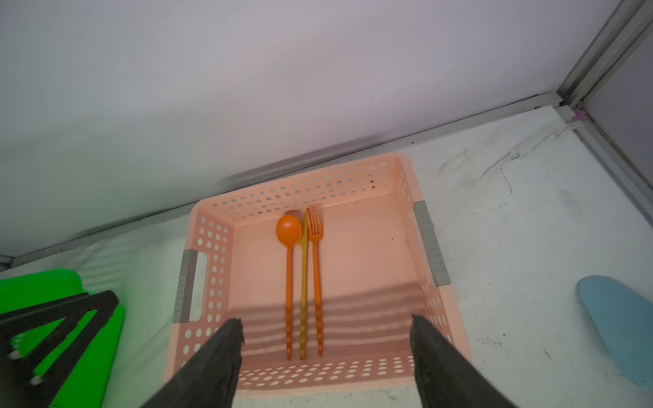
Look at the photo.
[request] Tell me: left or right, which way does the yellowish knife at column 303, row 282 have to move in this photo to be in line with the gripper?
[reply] Right
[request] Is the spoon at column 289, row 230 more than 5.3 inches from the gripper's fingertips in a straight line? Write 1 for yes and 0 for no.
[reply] 1
